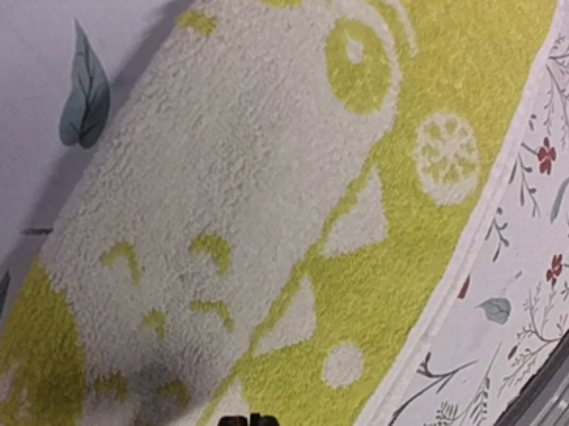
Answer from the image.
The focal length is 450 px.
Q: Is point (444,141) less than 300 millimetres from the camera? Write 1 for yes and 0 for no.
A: 1
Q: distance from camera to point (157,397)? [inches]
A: 4.0 inches
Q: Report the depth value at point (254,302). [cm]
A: 10.9 centimetres
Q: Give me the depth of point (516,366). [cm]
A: 20.2 centimetres
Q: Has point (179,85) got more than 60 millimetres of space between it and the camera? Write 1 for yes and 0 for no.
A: 1
